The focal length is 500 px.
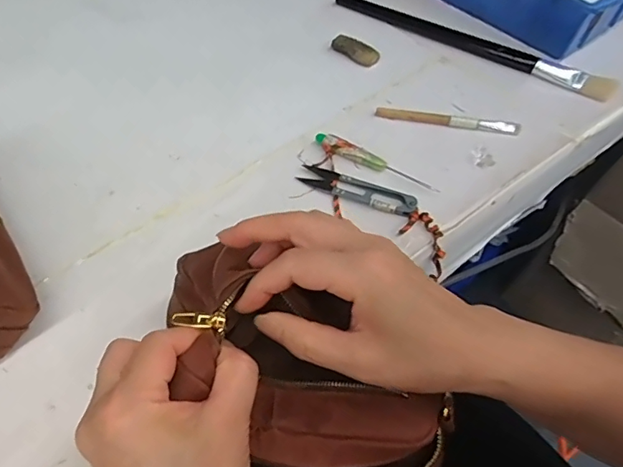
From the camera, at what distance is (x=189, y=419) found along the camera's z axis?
21.7 centimetres

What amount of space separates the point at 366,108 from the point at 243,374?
1.107 ft

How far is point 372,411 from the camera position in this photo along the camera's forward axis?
0.282m

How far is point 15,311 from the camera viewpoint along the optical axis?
0.307 meters

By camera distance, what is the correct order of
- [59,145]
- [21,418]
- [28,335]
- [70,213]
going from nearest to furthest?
[21,418], [28,335], [70,213], [59,145]

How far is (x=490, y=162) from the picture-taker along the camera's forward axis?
1.542 feet

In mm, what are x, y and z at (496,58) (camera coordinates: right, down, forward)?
(189, -180, 556)

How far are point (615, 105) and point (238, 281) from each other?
442 mm

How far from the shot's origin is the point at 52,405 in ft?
1.023

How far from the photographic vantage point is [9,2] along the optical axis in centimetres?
59.2

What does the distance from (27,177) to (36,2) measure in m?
0.298

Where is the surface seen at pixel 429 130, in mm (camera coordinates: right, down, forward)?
(107, -95, 488)

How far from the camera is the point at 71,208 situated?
16.19 inches

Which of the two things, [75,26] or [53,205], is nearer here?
[53,205]

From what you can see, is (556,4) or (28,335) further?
(556,4)

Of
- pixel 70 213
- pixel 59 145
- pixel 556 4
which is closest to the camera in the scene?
pixel 70 213

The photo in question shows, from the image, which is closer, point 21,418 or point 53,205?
point 21,418

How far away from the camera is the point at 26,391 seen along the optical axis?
317 millimetres

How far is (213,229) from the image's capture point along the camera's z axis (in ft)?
1.338

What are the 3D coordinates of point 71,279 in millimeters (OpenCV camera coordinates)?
(-188, 36, 371)

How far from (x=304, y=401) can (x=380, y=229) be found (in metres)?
0.181

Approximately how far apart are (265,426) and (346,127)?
0.303 m

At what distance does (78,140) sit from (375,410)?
37.2 cm
